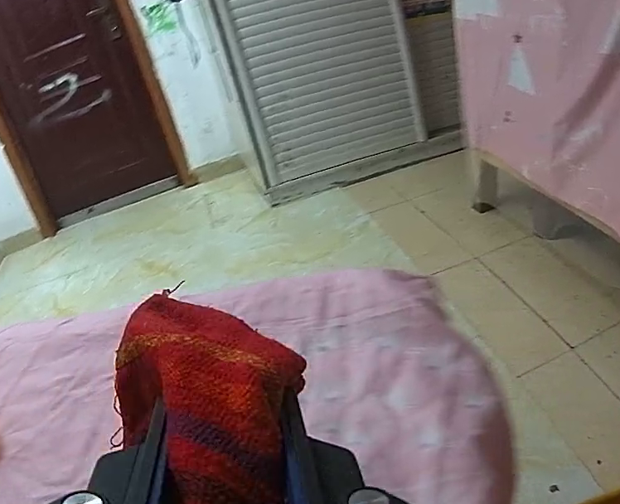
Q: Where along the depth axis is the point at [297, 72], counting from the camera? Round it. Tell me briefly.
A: 7 ft or so.
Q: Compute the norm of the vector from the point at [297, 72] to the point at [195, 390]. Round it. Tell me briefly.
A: Somewhere around 7 ft.
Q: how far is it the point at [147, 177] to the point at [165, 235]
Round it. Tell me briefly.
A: About 2 ft apart.
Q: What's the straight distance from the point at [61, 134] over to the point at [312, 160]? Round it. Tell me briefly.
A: Around 4 ft.
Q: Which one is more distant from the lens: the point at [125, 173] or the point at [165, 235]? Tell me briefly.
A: Farther: the point at [125, 173]
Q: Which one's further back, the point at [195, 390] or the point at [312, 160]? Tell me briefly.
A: The point at [312, 160].
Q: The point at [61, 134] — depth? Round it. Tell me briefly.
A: The depth is 8 ft.
